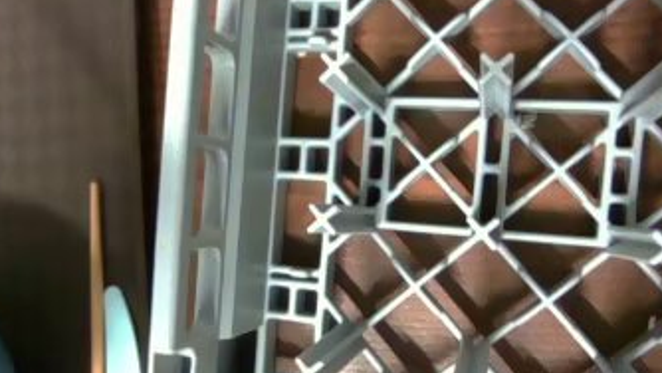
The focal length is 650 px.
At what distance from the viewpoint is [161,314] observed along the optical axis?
0.226 metres

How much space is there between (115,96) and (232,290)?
141 mm

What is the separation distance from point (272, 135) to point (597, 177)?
5.49 inches

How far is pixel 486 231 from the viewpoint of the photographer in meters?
0.280

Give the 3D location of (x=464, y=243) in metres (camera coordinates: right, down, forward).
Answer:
(0.057, 0.025, 0.284)

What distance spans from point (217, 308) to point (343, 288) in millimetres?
73

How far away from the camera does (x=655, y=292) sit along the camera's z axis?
0.907 feet

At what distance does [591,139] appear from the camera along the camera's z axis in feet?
0.902

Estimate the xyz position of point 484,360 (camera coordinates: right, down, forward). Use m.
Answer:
(0.063, 0.073, 0.271)

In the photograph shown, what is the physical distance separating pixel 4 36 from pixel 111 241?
0.458ft

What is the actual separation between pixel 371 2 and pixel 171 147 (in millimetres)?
126

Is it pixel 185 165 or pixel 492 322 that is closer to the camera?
pixel 185 165

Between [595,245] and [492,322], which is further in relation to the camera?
[492,322]

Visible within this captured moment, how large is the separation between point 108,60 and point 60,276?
0.123 metres

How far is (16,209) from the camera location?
0.357 m

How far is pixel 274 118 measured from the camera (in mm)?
302

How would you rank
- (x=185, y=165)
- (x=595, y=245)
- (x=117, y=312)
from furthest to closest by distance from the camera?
1. (x=117, y=312)
2. (x=595, y=245)
3. (x=185, y=165)

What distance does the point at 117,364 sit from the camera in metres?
0.332

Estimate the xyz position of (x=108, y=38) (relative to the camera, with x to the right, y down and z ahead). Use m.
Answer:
(-0.122, -0.081, 0.347)

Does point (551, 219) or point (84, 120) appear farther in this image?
point (84, 120)

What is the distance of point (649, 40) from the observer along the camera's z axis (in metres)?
0.281

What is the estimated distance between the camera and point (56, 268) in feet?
1.143

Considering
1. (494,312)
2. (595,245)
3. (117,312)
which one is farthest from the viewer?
(117,312)
